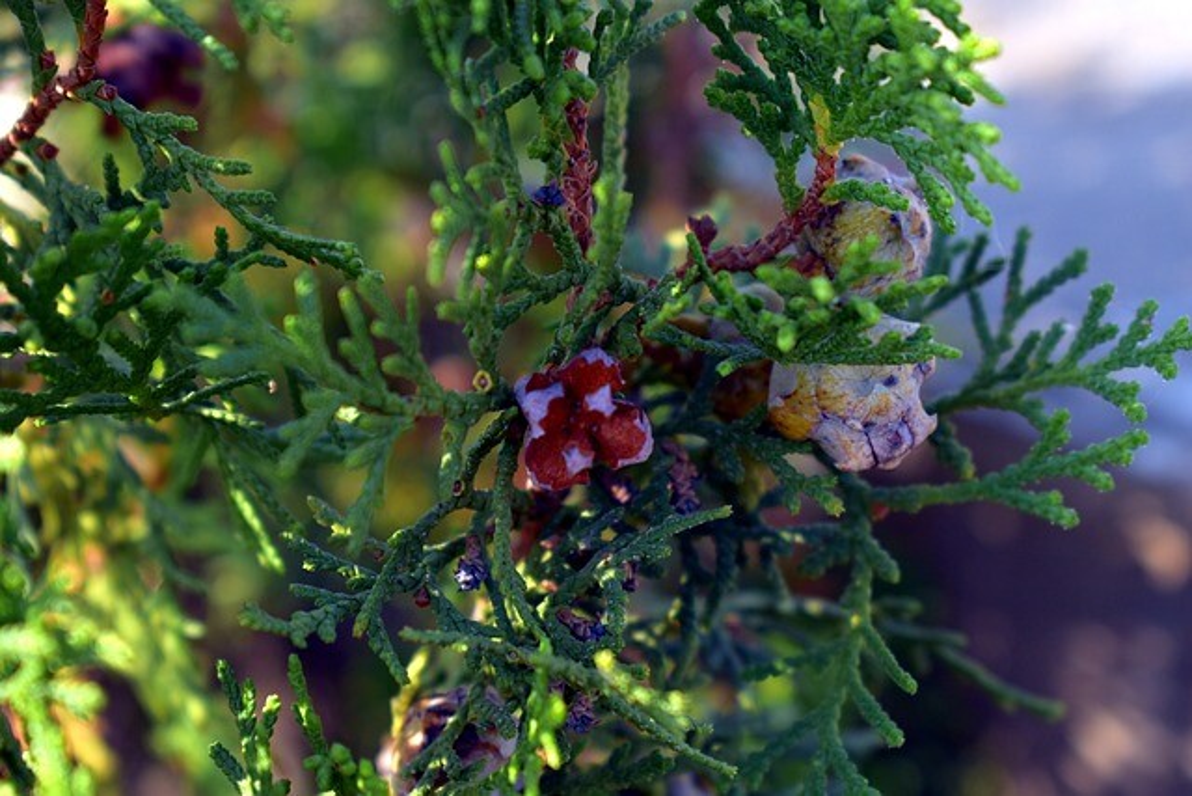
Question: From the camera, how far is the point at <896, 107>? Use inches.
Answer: 6

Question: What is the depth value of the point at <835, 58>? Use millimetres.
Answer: 157

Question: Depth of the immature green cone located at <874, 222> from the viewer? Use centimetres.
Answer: 17

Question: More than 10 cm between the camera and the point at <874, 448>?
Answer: Yes

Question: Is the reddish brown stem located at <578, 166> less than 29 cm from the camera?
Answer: Yes

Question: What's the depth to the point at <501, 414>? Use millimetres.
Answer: 164

